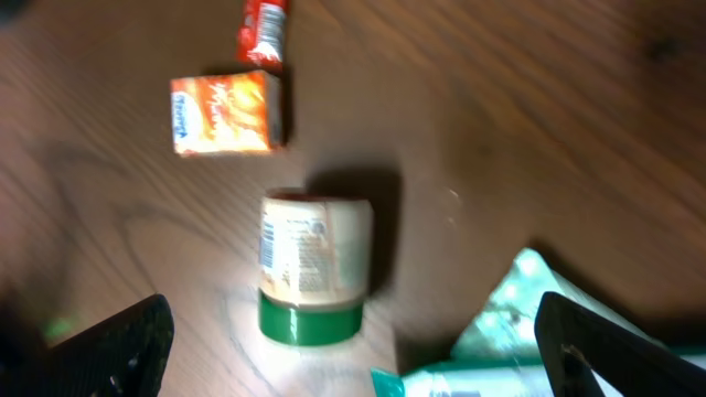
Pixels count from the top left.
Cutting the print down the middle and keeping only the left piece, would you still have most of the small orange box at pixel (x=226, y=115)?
yes
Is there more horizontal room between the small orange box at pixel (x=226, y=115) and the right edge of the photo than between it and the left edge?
yes
